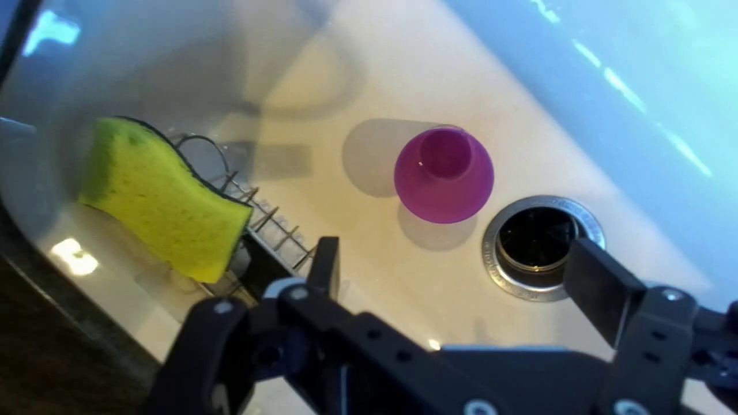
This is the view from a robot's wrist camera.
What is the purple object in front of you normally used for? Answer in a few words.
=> Holding drinks
What's the camera's distance to the purple cup at (443, 175)? (Unit: cm)
=> 41.0
What's the camera-distance offset of point (527, 79) beyond the yellow sponge at (167, 199)? (Unit: cm)
=> 7.9
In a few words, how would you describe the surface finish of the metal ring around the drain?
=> Smooth and shiny
Depth-wise, how much farther is point (543, 320) than point (96, 365)? (Unit: cm)
=> 16.1
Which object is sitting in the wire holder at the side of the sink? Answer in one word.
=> Sponge
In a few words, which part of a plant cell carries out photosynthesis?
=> The chloroplast
Which one is closer up, the drain at (538, 239) or point (537, 356)?
=> point (537, 356)
